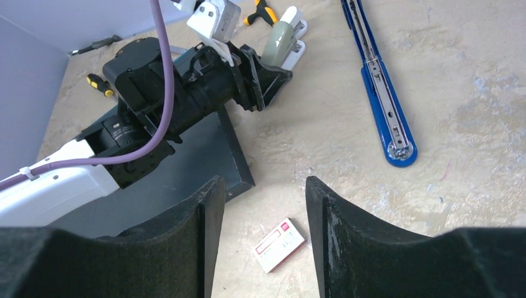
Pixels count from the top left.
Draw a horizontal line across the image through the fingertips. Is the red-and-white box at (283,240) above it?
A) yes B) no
B

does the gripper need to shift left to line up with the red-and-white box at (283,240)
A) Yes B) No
B

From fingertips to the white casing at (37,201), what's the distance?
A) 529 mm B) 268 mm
B

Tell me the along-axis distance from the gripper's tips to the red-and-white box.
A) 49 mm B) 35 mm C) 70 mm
A

